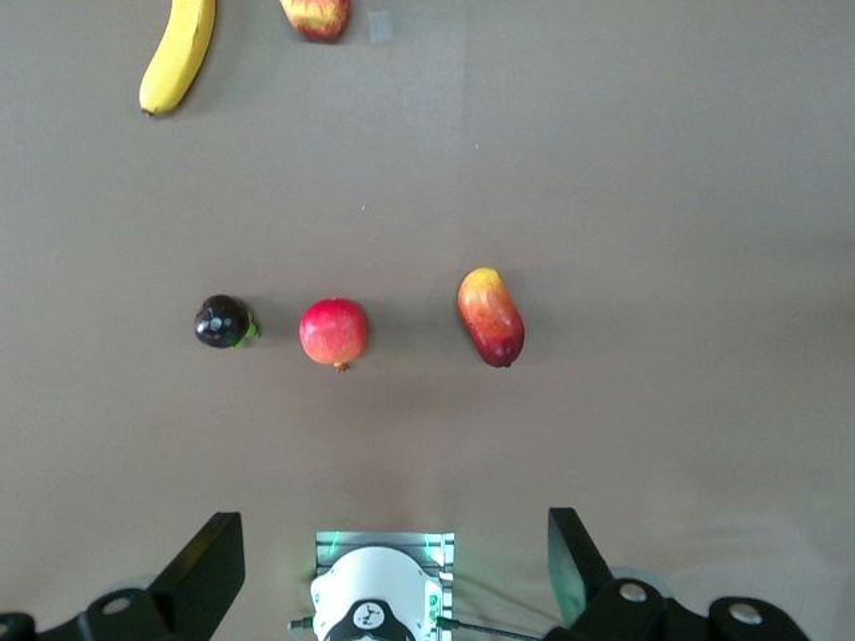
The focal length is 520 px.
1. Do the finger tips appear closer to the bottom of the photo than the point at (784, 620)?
no
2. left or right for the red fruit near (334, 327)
left
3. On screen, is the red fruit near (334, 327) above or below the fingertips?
above
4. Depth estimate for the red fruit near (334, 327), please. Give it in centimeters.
57.8 cm
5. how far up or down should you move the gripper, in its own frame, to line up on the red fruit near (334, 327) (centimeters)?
2.4 cm up
